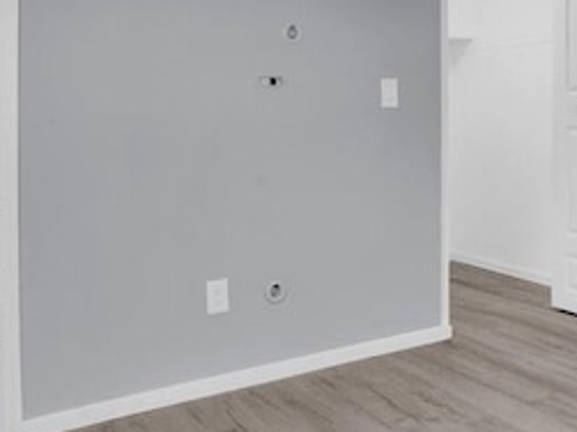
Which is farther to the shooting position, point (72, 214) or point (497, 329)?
point (497, 329)

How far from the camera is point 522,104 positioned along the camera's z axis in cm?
508

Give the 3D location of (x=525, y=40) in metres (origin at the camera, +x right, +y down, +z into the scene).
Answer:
(1.67, -1.24, 4.99)

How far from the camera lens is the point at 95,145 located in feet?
9.83

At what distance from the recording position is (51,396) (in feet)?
9.92

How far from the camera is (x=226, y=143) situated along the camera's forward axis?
3226mm

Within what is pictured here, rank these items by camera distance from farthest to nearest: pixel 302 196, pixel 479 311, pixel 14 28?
pixel 479 311 → pixel 302 196 → pixel 14 28

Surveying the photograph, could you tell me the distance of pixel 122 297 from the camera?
10.2ft

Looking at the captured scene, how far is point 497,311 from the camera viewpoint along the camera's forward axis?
14.3 feet

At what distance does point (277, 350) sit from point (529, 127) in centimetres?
264

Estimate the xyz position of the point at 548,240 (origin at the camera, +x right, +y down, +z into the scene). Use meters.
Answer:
(1.78, 0.17, 4.95)

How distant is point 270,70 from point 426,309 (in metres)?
1.46

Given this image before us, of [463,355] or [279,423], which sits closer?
[279,423]

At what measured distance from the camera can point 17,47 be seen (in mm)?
2824

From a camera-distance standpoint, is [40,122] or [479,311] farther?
[479,311]

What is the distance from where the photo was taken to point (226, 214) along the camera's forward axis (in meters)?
3.27

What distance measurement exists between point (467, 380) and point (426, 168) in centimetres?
104

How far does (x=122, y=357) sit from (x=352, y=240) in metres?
1.11

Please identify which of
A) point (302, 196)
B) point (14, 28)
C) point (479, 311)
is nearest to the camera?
point (14, 28)

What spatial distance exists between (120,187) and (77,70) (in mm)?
477

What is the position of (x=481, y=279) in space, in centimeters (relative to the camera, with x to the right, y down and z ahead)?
(137, 45, 523)

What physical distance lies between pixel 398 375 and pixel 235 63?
1.55 m

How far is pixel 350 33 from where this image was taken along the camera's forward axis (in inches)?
135
